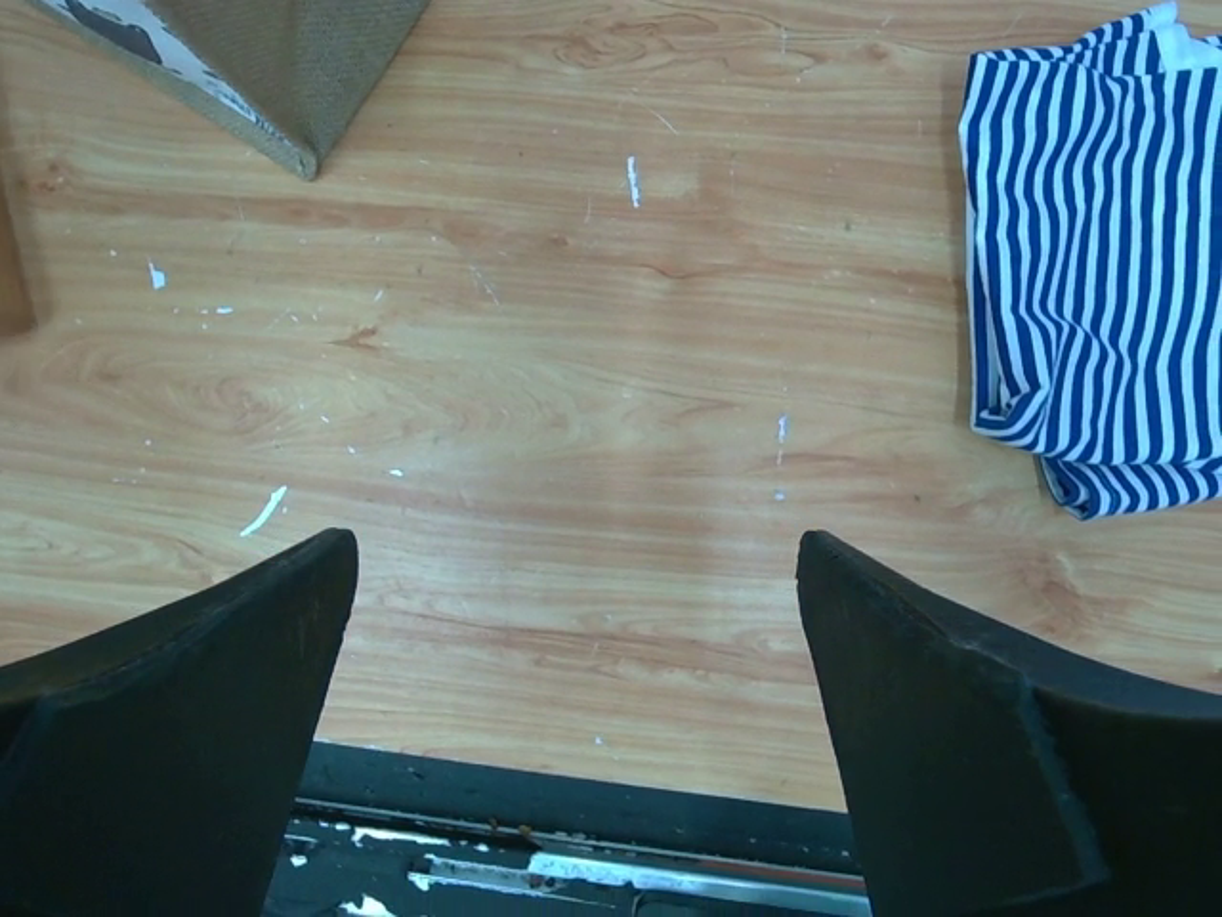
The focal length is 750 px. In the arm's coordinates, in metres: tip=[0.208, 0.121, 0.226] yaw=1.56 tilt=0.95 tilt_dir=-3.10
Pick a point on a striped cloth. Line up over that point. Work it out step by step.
Striped cloth: at (1089, 138)
Spot straight below the gripper: (624, 530)
Offset right in the image: about 0.213 m
Offset up in the image: about 0.177 m
Image right, in the arm's axes = (cos(yaw), sin(yaw)) = (cos(1.56), sin(1.56)) = (0.011, 1.000)
Image up, in the arm's axes = (-sin(yaw), cos(yaw)) = (-1.000, 0.011)
Move = offset right * image right + offset up * image up = 0.213 * (0.011, 1.000) + 0.177 * (-1.000, 0.011) = (-0.175, 0.215) m
Target = tip + move = (0.208, 0.121) + (-0.175, 0.215) = (0.033, 0.336) m
Length of the move = sqrt((-0.175)^2 + 0.215^2) = 0.277 m
Lined up before moving (within 0.02 m)? 0.277 >= 0.02, so no
